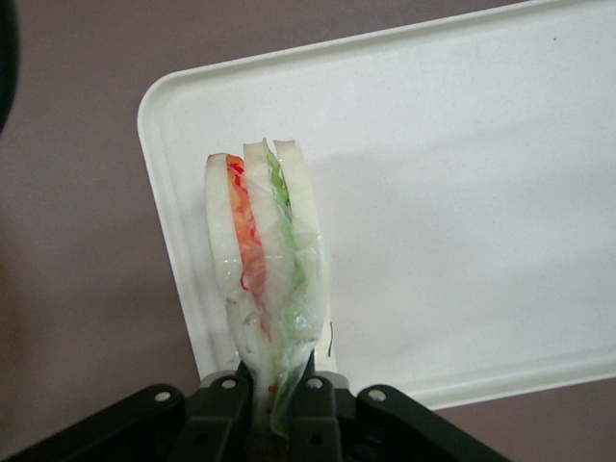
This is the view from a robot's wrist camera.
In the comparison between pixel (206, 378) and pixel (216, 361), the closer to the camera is pixel (206, 378).
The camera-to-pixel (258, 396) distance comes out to 12.4 cm.
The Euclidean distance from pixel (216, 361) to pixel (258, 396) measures 16.5 cm.
